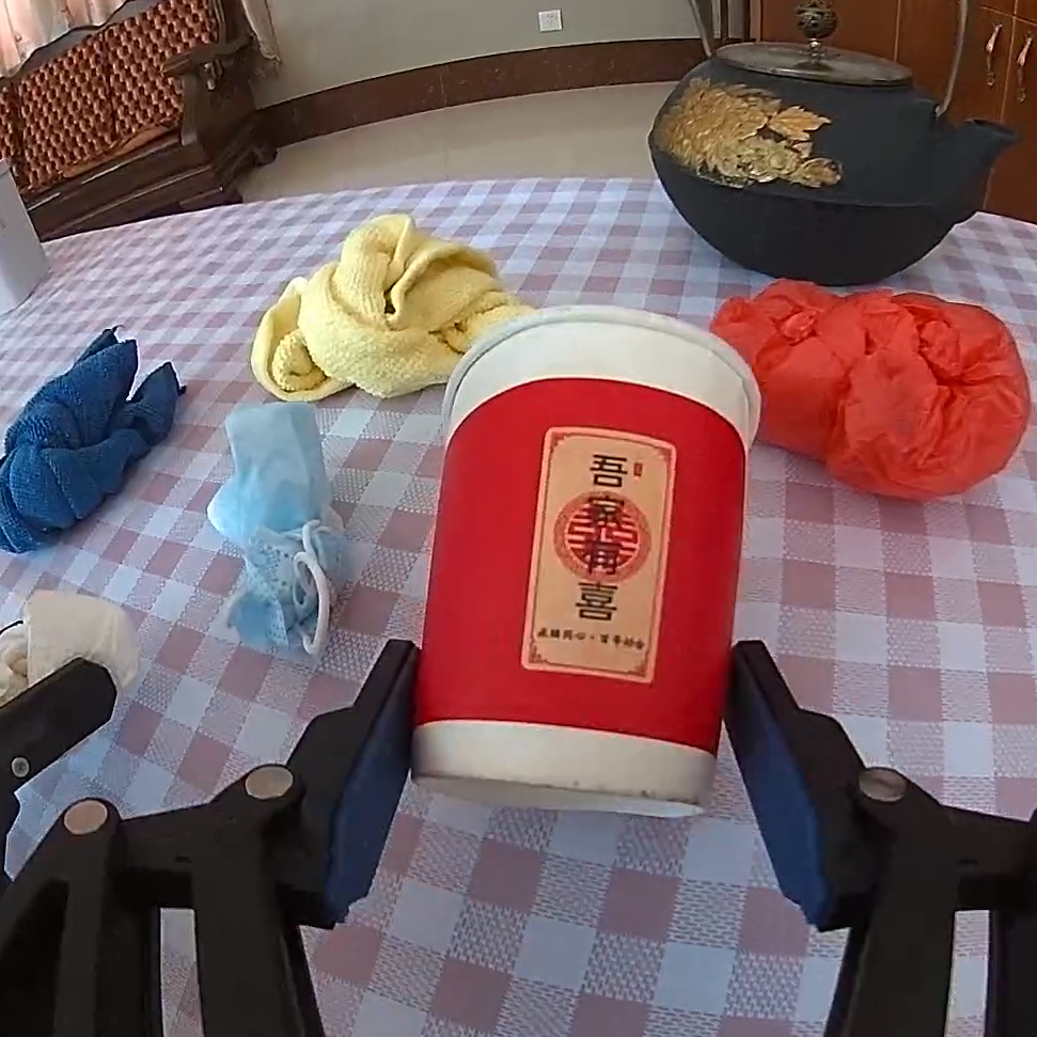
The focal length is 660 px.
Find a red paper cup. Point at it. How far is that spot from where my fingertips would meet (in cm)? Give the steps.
Where the fingertips would meet: at (577, 664), depth ≈ 12.9 cm
Red paper cup: at (578, 617), depth ≈ 9.3 cm
Forward = object depth − fingertip depth = 9.3 − 12.9 = -3.6 cm
Right of the fingertips ≈ 0.0 cm
Down from the fingertips ≈ -1.7 cm
Distance = √(forward² + right² + down²) = √((-3.6)² + 0.0² + (-1.7)²) = 4.0 cm
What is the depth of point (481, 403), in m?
0.114
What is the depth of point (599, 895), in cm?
11.7
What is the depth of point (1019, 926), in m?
0.051
